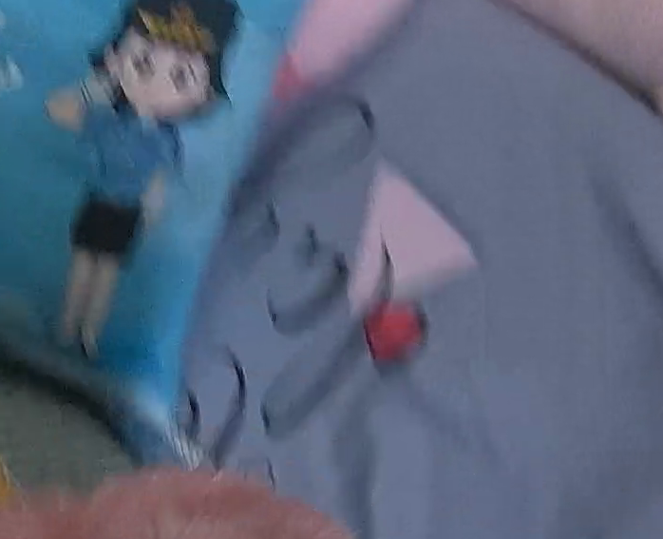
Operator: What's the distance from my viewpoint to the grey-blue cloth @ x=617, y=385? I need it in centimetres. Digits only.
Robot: 46.9
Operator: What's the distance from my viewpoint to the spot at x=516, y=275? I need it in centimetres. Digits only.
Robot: 51.8
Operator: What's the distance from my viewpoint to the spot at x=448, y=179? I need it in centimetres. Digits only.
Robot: 55.8
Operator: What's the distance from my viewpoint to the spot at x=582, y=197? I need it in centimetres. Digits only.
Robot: 51.8
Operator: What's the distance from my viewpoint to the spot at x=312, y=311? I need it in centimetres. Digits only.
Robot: 56.0
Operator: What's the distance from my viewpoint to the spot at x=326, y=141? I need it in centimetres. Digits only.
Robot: 60.3
